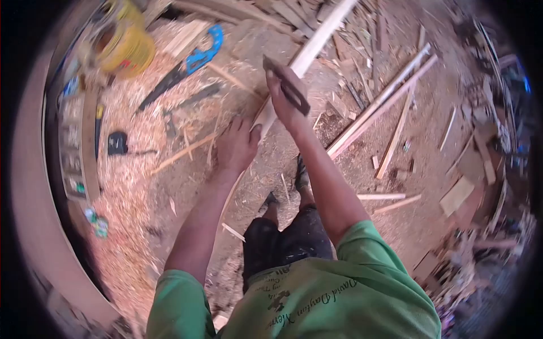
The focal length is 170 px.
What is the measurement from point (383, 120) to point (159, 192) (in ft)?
5.225

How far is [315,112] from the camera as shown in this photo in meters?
0.481

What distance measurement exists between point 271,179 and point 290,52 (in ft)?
1.270

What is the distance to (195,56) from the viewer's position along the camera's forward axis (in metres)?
0.383

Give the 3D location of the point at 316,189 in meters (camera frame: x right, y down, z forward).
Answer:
(0.081, 0.033, 0.348)

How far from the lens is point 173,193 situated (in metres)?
0.467

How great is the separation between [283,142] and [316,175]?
19.1 cm

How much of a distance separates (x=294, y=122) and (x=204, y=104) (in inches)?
10.55

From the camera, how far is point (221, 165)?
405 mm

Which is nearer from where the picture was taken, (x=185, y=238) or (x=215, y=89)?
(x=185, y=238)

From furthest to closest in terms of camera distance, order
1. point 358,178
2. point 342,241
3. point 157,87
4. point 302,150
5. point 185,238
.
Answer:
1. point 358,178
2. point 157,87
3. point 302,150
4. point 342,241
5. point 185,238

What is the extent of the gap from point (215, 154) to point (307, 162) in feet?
0.864

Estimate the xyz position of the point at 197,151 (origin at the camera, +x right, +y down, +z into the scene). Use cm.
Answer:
(-22.4, -6.3, 45.2)

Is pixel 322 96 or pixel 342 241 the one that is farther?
pixel 322 96

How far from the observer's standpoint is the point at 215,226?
32.6 cm

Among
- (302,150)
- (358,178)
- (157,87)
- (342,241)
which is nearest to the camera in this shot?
(342,241)

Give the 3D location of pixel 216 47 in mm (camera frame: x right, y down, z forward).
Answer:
(-177, -370, 386)

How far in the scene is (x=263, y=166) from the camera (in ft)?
1.614

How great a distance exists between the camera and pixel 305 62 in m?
0.412

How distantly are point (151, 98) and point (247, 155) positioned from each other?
36.4 centimetres

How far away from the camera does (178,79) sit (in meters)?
0.395

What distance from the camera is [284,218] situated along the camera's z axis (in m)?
1.307

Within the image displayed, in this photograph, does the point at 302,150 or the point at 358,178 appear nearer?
the point at 302,150
